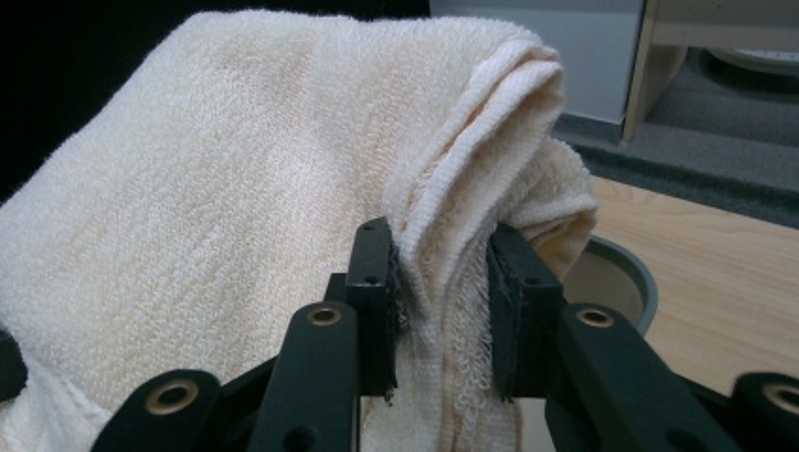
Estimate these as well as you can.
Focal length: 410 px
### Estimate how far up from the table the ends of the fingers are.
Approximately 7.8in.

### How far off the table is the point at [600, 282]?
Approximately 2.5in.

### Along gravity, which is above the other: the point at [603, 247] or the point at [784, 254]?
The point at [603, 247].

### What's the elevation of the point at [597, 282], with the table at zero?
Approximately 2.4in.

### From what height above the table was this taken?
Approximately 11.0in.

